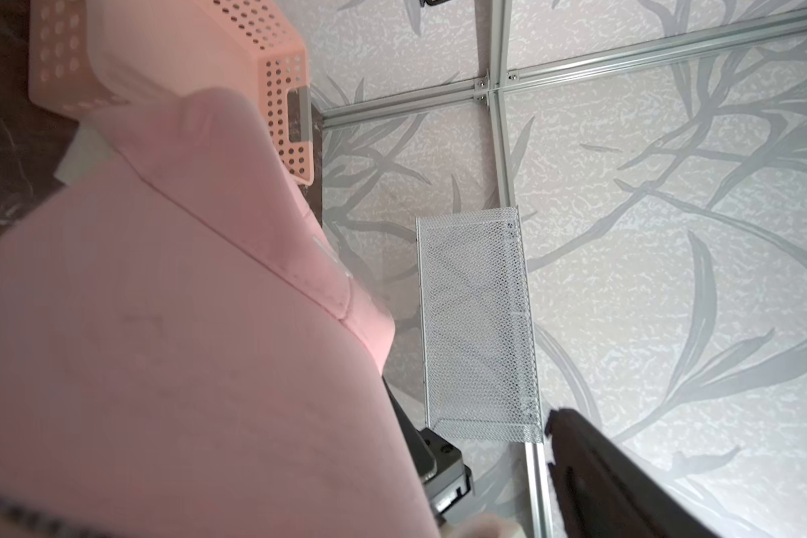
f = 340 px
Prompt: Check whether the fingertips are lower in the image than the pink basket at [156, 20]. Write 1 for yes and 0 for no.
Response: 1

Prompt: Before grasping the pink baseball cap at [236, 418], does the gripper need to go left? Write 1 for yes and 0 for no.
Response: 1

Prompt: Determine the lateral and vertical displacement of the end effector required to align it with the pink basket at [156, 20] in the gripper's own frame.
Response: left by 25.5 cm, then up by 11.8 cm

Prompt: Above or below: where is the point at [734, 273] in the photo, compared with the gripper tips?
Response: above

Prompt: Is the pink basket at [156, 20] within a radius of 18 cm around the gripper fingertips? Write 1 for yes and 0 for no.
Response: 0

